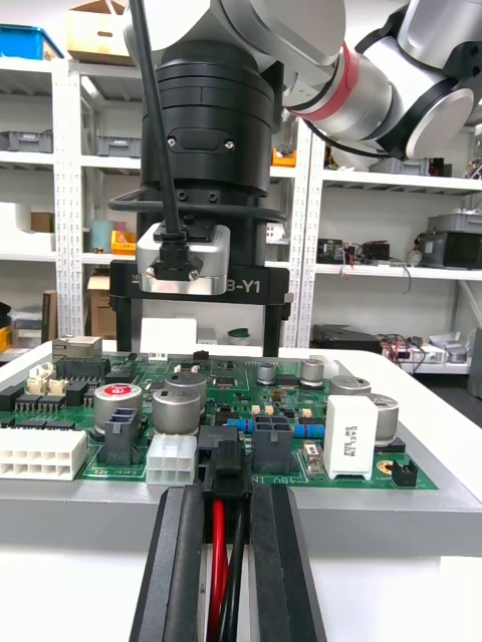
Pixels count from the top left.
**If the white multi-pin connector at pixel (57, 455) were picked up and set down at the white block at pixel (350, 428), which way would it have moved across the image: left or right?**
Right

**Hey, how would you shift the white multi-pin connector at pixel (57, 455) so it ends up where the black connector at pixel (407, 475) is? Use the camera's left/right, up/down and forward/back.**
Right by 0.116 metres, down by 0.010 metres and forward by 0.008 metres

**The gripper's maximum opening is 0.03 metres. Is the white block at pixel (350, 428) too wide to go between the fingers?**
No

